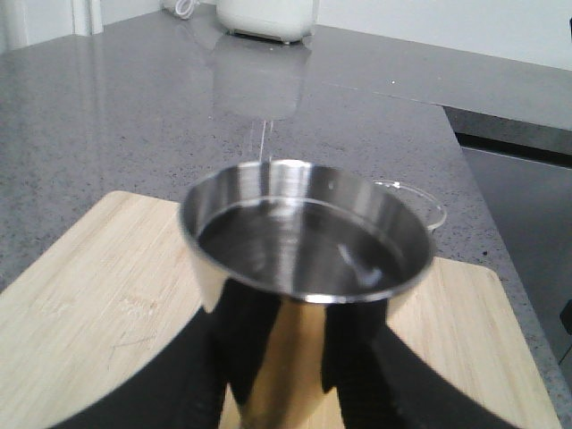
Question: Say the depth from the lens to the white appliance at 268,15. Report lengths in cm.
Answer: 89

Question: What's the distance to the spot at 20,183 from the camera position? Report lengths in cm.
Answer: 34

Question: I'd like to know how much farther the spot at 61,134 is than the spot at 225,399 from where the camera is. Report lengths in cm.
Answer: 32

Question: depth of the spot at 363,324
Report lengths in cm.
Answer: 8

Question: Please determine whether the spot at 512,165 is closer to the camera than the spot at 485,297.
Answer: no

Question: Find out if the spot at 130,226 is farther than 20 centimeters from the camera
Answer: yes

